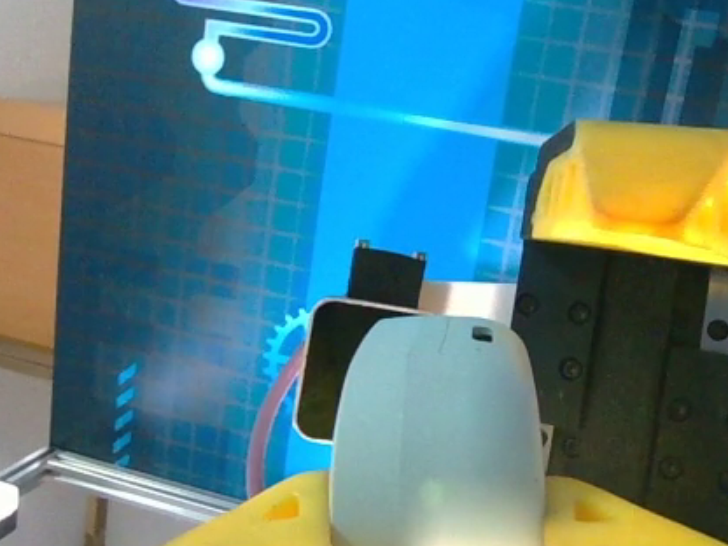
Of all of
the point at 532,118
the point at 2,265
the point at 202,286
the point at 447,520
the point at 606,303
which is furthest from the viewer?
the point at 2,265

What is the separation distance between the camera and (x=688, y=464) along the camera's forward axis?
0.550 feet

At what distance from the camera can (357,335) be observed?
0.662 feet

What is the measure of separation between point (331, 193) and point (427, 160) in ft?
0.387

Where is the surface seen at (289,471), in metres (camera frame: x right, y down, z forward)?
(-0.090, 0.247, 0.868)

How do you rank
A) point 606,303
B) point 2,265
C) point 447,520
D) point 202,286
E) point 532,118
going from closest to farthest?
point 447,520 < point 606,303 < point 532,118 < point 202,286 < point 2,265

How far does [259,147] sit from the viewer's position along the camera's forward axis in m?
0.804

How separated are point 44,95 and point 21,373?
87.8 cm

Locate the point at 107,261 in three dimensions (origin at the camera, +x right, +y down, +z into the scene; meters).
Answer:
(-0.317, -0.015, 0.889)

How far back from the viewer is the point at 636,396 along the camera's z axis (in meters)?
0.175

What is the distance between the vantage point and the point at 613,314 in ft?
0.571

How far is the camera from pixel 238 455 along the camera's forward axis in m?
0.889

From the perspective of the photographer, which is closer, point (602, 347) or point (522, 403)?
point (522, 403)

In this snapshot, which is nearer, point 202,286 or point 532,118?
point 532,118

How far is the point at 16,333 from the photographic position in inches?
82.69

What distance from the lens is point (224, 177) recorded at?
2.701 feet

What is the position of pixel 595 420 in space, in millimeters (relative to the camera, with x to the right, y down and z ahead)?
(62, 40, 179)

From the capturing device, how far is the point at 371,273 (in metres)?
0.212

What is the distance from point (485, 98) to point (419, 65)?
0.081m

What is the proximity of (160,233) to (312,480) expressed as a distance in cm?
81.1

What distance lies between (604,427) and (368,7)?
65.4 centimetres

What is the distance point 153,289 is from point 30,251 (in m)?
1.344

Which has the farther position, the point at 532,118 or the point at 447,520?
the point at 532,118
